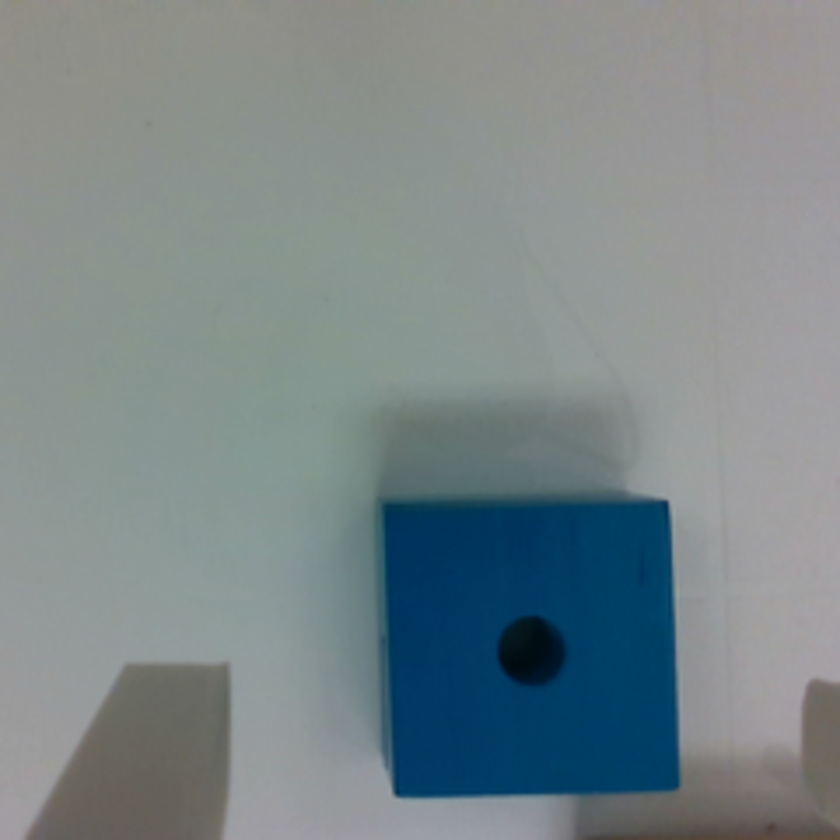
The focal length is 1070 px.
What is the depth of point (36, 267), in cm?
28.3
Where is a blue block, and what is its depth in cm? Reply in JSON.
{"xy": [530, 652], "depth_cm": 27.2}
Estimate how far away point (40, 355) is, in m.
0.283
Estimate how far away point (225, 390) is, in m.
0.284
